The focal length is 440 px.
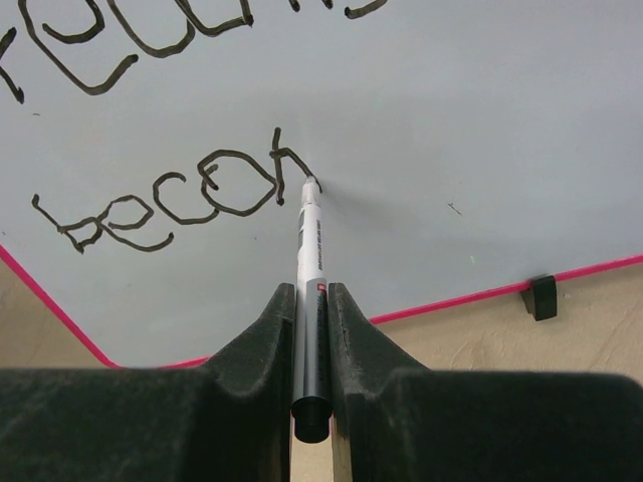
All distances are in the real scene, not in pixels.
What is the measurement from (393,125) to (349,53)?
37 millimetres

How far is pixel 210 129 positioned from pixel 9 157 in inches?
3.76

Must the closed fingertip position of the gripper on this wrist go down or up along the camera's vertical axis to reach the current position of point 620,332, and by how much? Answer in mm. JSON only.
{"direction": "down", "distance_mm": 38}

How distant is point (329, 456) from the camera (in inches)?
10.92

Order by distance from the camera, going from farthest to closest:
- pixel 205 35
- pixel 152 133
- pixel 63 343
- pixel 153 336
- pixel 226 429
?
pixel 63 343 > pixel 153 336 > pixel 152 133 > pixel 205 35 > pixel 226 429

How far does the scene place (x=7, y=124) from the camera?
0.189m

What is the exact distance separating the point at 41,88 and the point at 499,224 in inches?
8.79

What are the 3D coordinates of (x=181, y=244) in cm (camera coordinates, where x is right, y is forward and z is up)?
(-7.5, 23.1, -0.2)

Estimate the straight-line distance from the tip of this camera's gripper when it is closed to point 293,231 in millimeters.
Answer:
83

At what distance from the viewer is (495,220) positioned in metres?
0.228

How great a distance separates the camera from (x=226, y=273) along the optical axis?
0.244 metres

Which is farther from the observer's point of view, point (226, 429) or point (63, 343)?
point (63, 343)

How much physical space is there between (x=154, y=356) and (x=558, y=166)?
10.27 inches

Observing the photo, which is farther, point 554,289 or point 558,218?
point 554,289

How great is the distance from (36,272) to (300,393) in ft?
0.692

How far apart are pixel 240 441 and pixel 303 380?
0.050m

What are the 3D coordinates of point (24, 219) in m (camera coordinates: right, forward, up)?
(-0.151, 0.218, 0.011)

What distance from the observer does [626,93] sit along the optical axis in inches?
7.48

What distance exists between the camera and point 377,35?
0.564 ft

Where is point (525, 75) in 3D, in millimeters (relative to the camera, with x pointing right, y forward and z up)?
(86, 184, 69)

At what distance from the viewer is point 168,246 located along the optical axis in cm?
23.2

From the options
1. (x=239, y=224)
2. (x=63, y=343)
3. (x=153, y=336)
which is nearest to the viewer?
(x=239, y=224)

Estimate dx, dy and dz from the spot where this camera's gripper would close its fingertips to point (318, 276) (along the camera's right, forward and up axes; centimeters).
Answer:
(0.2, -0.3, 0.6)

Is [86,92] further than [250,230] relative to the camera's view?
No

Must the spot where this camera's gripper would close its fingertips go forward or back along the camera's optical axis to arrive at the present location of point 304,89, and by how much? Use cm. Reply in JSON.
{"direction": "forward", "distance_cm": 3.5}

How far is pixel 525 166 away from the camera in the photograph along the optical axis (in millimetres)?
209

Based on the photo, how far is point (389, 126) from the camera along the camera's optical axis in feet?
0.640
